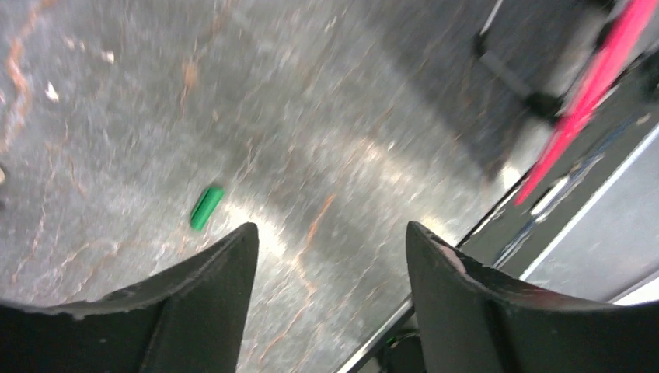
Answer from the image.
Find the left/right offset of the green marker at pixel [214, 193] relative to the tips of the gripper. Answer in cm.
left: 10.4
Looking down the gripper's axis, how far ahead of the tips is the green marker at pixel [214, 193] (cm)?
10.4
